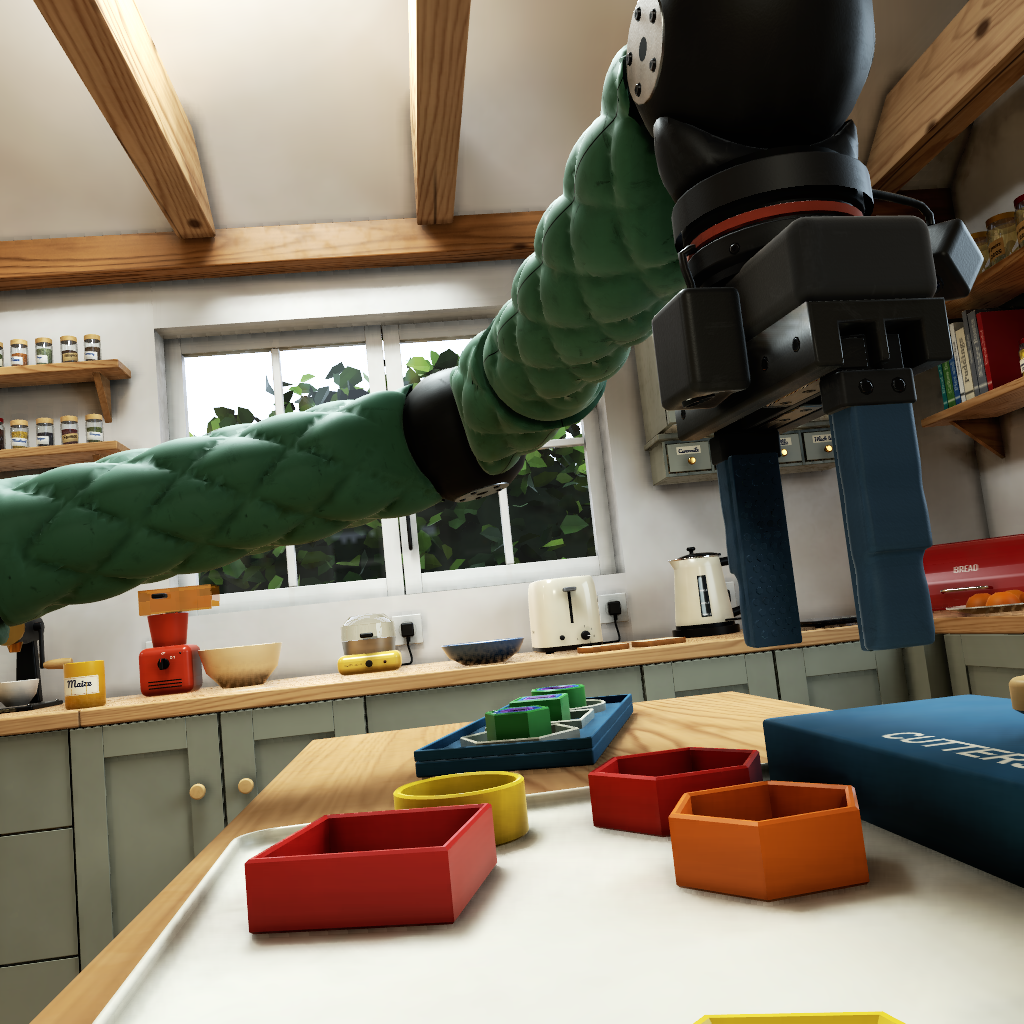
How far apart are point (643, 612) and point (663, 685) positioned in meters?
0.63

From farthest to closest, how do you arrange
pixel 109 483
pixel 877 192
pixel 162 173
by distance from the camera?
pixel 162 173 → pixel 109 483 → pixel 877 192

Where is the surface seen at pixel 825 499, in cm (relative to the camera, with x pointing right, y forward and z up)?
(95.4, 284.8, 3.8)

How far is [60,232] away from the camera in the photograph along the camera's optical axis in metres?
2.62

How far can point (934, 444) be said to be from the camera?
9.532ft

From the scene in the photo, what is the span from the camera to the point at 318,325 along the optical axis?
283.6cm

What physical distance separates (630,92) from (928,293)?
141 millimetres

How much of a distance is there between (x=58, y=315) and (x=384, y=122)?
42.89 inches

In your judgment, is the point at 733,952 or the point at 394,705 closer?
the point at 733,952

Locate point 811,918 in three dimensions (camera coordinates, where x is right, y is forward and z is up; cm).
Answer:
(9.3, 29.2, -12.7)

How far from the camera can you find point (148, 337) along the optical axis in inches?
106.70

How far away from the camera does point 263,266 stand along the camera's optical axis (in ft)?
8.87

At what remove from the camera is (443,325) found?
290.4cm

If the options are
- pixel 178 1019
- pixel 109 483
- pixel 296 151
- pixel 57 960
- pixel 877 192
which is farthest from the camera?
pixel 296 151

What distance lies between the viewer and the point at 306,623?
2.65 meters

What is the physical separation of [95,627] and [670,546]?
1.65m

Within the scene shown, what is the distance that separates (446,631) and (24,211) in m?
1.64

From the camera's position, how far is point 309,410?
0.78 metres

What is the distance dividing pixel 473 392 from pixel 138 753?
1638 mm

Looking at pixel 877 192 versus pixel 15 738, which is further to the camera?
pixel 15 738

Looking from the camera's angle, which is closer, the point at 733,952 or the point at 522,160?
the point at 733,952

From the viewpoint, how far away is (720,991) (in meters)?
0.24

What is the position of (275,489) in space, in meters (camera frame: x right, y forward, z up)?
(-0.183, 0.725, 0.017)
